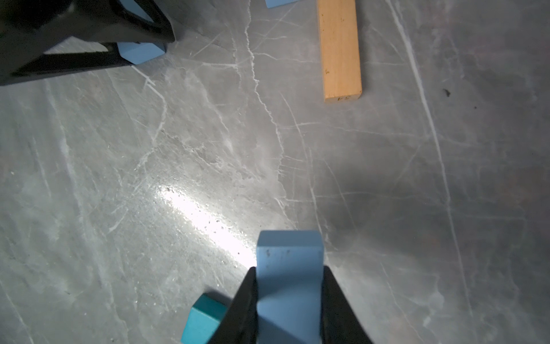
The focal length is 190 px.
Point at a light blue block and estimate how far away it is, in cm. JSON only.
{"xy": [289, 251], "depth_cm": 7.6}
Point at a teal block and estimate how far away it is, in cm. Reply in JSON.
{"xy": [207, 312], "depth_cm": 15.0}
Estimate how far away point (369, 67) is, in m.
0.142
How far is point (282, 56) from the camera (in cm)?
15.0
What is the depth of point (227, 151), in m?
0.157
